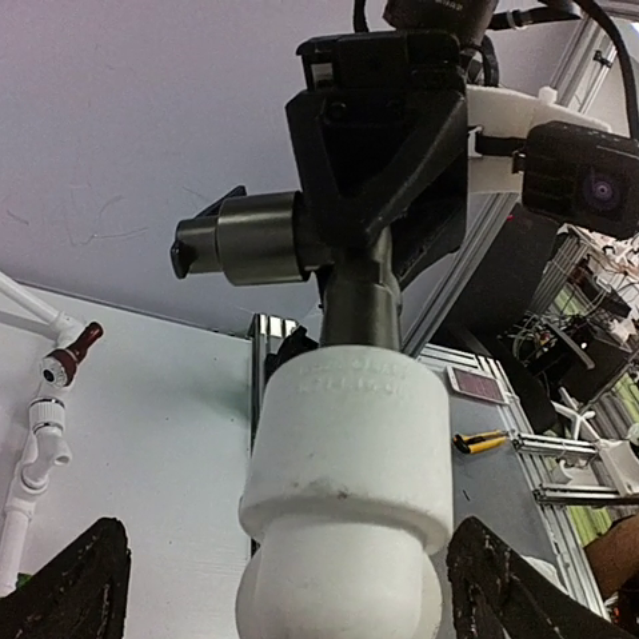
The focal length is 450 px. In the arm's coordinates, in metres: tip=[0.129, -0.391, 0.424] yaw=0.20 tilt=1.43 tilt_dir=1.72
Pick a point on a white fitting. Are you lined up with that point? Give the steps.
White fitting: at (347, 503)
Spot straight below the gripper: (293, 542)
Error right in the picture ≈ -0.005 m (measured parallel to the ground, though from here the point appears right of the landing spot)
Error up in the picture ≈ -0.014 m (measured parallel to the ground, though from here the point appears above the landing spot)
Picture right, in the arm's axes = (cos(yaw), sin(yaw)) = (cos(0.20), sin(0.20)) = (0.980, 0.199)
Picture up, in the arm's axes = (-sin(yaw), cos(yaw)) = (-0.199, 0.980)
Move = error right × picture right + error up × picture up = -0.005 × (0.980, 0.199) + (-0.014) × (-0.199, 0.980) = (-0.002, -0.015) m
Goal = tip + move = (0.129, -0.391) + (-0.002, -0.015) = (0.127, -0.406) m
Length of the move = √((-0.002)² + (-0.015)²) = 0.015 m
Lined up (within 0.02 m)? 0.015 < 0.02, so yes
